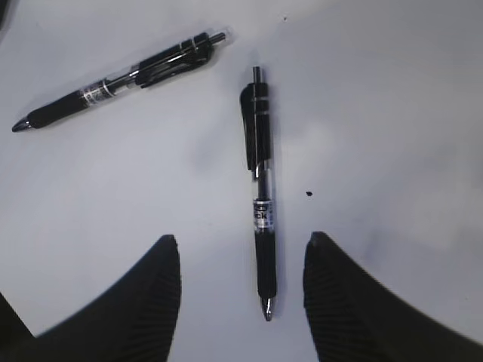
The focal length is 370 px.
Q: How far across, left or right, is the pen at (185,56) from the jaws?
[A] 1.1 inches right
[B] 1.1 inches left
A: B
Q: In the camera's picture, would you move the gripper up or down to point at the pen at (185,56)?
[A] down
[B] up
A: B
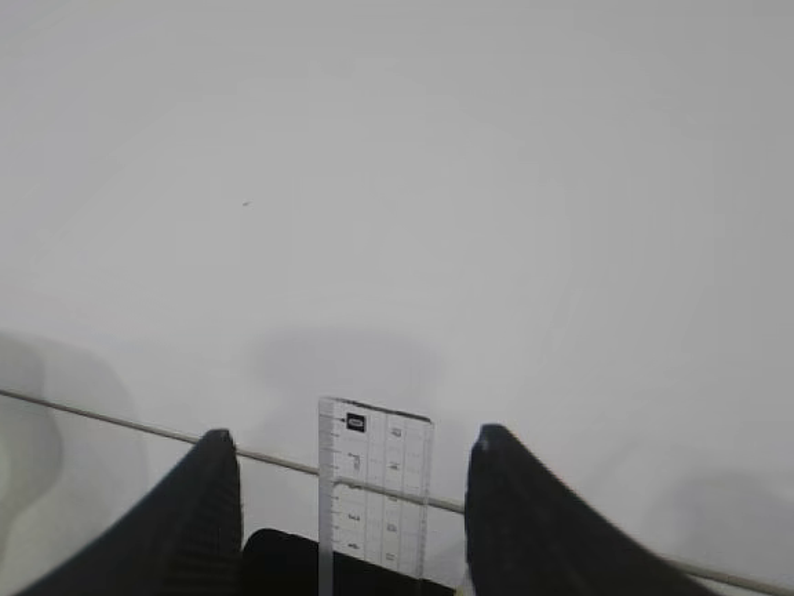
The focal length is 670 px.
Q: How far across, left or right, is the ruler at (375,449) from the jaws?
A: 0.3 inches right
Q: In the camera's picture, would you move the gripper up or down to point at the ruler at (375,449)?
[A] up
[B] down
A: B
